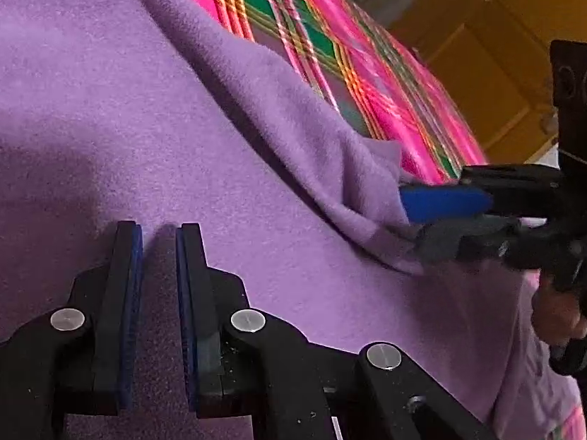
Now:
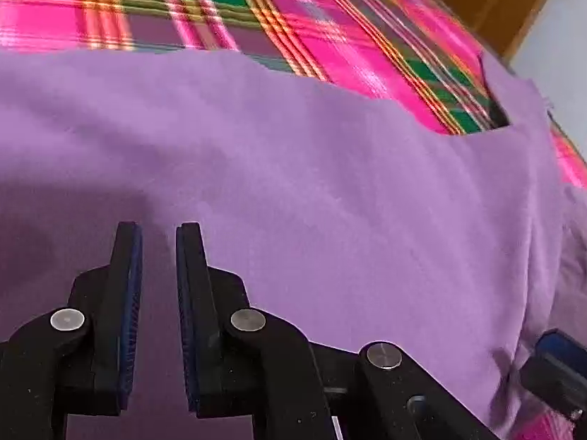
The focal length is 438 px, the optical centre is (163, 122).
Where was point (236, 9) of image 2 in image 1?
[328, 58]
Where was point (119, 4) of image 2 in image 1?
[244, 13]
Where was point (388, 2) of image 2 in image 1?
[426, 100]
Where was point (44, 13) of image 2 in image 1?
out of view
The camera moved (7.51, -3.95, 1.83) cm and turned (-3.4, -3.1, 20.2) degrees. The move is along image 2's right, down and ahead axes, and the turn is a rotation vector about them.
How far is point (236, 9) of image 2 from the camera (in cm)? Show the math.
Same point in image 1: (328, 58)
Lens distortion: too large to triangulate
Depth ≈ 33.9 cm
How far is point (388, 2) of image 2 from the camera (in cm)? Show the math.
Same point in image 1: (426, 100)
Lens distortion: too large to triangulate
Depth ≈ 50.2 cm
